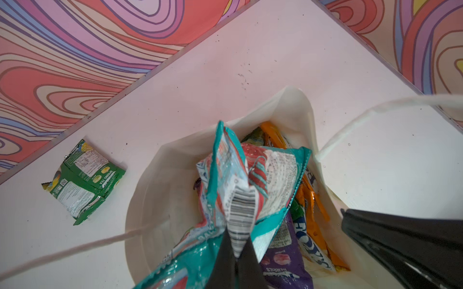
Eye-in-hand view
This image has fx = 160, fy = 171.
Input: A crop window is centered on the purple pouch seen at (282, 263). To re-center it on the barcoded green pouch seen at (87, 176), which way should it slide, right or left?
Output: left
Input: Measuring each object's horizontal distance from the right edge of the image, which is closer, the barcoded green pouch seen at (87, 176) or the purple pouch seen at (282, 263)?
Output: the purple pouch
